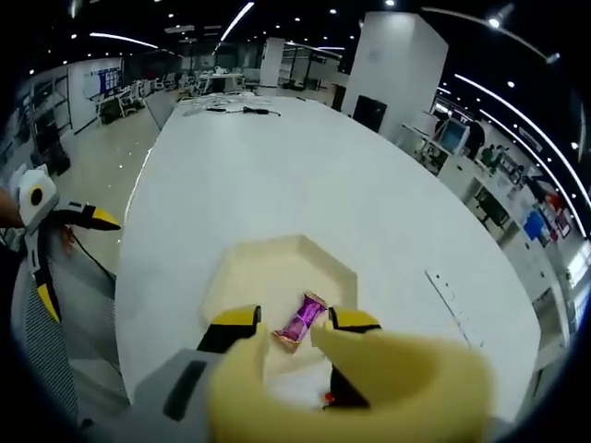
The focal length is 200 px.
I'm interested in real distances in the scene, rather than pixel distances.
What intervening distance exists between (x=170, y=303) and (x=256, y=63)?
20.372 feet

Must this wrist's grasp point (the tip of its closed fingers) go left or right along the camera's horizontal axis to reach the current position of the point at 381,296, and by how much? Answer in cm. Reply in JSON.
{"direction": "right", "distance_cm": 13.8}

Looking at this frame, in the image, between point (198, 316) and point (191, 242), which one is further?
point (191, 242)

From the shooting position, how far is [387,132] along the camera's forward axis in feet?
7.510

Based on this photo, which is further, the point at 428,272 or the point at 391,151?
the point at 391,151

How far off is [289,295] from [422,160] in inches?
124.11

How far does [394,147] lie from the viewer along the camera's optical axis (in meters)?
0.917

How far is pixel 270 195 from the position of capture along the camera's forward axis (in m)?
0.423

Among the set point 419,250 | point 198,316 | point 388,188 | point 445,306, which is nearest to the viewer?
point 198,316

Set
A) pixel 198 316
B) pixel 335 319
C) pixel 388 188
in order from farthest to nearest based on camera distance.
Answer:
pixel 388 188
pixel 198 316
pixel 335 319

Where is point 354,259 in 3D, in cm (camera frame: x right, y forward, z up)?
(10.9, 33.6, -6.6)

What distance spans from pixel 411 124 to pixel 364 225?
8.423 ft

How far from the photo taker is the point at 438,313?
0.886 ft

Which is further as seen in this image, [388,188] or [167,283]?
[388,188]

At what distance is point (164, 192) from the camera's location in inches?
14.66

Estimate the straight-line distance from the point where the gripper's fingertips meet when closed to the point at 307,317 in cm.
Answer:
12.1

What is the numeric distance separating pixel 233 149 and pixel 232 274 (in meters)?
0.424

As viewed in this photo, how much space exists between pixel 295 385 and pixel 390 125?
2.890m

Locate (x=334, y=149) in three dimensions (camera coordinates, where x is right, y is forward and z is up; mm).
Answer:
(152, 673, 272)

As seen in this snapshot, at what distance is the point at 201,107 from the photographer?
856 mm

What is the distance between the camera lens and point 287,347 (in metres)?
0.212

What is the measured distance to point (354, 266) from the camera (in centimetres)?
32.6

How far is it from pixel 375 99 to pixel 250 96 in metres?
2.008

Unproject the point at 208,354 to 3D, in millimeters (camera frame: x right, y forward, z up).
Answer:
(-31, 54, -48)

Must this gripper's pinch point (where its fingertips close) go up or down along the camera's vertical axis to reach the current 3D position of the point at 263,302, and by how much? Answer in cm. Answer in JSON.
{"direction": "down", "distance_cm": 5.4}

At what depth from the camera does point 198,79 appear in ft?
11.548

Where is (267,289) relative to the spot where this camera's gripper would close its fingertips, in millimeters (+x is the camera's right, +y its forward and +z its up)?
(-49, 139, -40)
